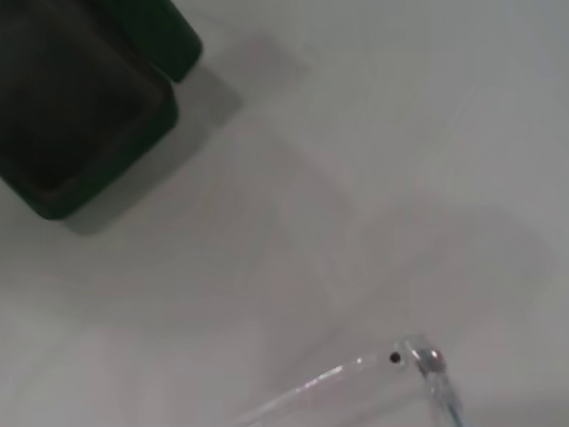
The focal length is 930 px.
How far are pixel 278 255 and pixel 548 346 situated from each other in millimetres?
104

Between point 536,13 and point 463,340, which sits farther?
point 536,13

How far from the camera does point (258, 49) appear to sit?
402 mm

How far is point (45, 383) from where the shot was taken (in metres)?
0.32

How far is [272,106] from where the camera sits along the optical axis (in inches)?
15.17

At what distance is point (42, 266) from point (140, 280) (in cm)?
3.7

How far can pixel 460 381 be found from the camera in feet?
1.06

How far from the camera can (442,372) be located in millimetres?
326

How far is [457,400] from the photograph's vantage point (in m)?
0.32

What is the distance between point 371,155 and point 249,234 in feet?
0.20

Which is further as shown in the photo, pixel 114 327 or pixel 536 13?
pixel 536 13

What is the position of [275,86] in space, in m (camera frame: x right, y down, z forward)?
(-0.004, -0.053, 0.391)

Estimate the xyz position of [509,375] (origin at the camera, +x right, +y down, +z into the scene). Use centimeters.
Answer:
(8.0, 5.7, 32.6)

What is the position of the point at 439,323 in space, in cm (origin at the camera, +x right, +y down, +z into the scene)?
(5.6, 4.0, 33.5)

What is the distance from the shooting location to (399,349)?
13.02 inches

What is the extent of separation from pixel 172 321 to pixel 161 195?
5.4 centimetres

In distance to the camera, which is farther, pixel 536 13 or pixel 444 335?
pixel 536 13

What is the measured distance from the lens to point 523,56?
1.311ft

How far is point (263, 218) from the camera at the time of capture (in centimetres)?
35.8

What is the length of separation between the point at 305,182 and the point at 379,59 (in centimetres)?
7.1

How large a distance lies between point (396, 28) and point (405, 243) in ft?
0.35
